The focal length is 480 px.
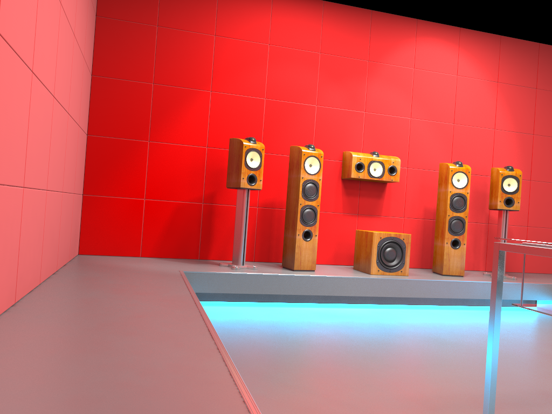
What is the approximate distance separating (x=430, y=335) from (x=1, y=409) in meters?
2.60

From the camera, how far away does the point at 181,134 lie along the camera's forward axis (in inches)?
165

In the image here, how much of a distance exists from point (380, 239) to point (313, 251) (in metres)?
0.59

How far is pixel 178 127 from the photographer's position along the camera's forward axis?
4182mm

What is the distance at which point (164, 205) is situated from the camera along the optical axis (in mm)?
4159

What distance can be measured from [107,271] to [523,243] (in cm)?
252

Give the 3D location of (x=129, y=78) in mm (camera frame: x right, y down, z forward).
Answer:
(-1246, -1095, 4070)

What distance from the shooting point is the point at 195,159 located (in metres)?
4.23

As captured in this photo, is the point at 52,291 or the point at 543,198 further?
the point at 543,198

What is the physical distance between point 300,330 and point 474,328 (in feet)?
4.33

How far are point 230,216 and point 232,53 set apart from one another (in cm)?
147

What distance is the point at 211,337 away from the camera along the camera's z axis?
68.7 inches

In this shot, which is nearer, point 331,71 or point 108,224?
point 108,224

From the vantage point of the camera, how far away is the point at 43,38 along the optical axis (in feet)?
7.25

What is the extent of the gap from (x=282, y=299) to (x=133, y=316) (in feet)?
6.50

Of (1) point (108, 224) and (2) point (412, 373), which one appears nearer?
(2) point (412, 373)

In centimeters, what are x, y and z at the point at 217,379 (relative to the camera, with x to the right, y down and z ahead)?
(-16, 48, 132)

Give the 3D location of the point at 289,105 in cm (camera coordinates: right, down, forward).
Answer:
(13, -95, 445)

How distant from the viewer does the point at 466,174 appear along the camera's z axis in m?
4.33

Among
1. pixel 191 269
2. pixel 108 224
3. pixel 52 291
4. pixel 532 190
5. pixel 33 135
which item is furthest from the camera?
pixel 532 190

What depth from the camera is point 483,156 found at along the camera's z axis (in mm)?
5011

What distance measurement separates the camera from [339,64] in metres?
4.57

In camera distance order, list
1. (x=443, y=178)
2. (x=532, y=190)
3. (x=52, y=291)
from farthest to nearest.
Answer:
(x=532, y=190)
(x=443, y=178)
(x=52, y=291)
